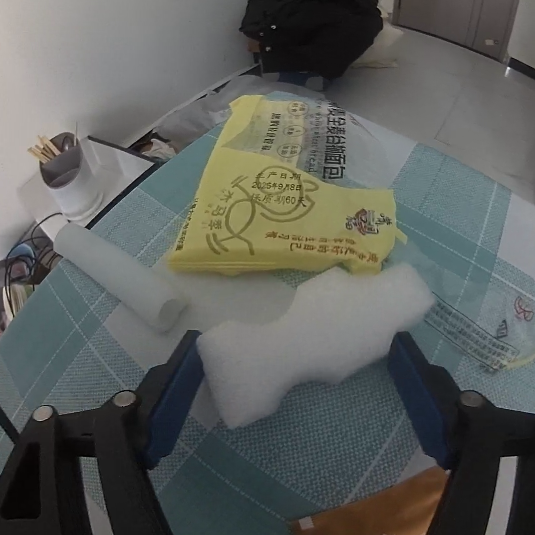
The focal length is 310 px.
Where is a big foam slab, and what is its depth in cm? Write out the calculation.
Pixel: (340, 322)
Edges: (296, 293), (339, 381)
Size in pixels = sqrt((339 - 296)**2 + (381 - 293)**2) = 98 px
True size ~ 3.8 cm
Depth = focal length * true size / size in pixels = 310 * 3.8 / 98 = 12.0 cm
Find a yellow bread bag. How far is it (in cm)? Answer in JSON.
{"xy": [259, 212], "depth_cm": 14.3}
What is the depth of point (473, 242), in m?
0.147
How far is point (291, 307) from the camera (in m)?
0.117
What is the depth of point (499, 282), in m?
0.133
